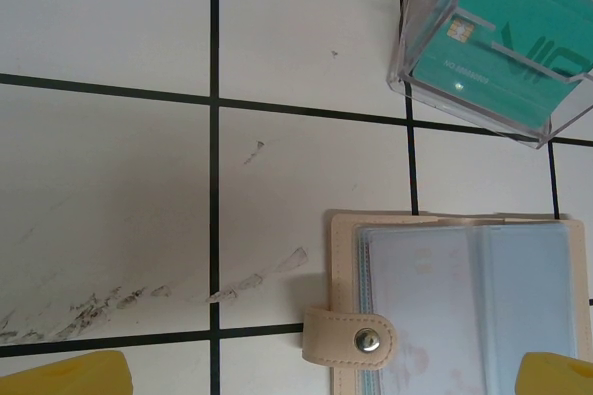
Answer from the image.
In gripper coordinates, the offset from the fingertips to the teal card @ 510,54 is 87 millimetres right, 63 millimetres up and 129 millimetres forward.
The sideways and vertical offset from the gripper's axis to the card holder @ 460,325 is 68 millimetres right and 58 millimetres down.
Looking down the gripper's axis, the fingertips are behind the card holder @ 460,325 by 84 millimetres.
